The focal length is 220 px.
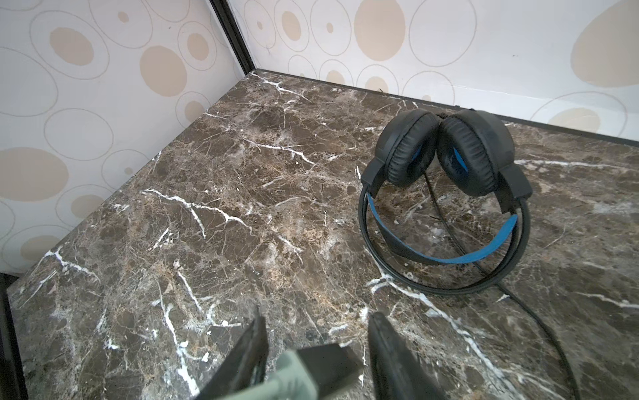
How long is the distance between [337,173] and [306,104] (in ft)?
0.698

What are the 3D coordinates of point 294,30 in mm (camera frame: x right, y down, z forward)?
(-59, -373, 535)

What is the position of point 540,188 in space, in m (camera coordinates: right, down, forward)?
(0.292, -0.011, 0.295)

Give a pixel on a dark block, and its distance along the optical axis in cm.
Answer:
(331, 363), 8.0 cm

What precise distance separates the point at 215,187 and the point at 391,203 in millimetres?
329

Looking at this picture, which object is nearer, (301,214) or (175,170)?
(301,214)

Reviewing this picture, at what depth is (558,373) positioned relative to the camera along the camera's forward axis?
8.03 inches

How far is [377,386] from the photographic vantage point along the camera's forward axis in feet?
0.276

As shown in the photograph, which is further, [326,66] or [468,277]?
[326,66]

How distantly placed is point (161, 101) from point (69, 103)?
0.168 metres

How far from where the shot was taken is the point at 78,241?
1.475 ft

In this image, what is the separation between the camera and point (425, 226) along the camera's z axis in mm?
304

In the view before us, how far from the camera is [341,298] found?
0.921ft

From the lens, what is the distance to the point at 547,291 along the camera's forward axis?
0.237 metres

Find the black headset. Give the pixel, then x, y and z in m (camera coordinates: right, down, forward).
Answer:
(471, 157), at (0.170, -0.042, 0.251)

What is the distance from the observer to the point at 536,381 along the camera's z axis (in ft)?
0.671

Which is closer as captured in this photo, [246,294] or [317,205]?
[246,294]

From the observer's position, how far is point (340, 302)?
10.94 inches

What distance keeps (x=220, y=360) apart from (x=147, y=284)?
0.597 ft
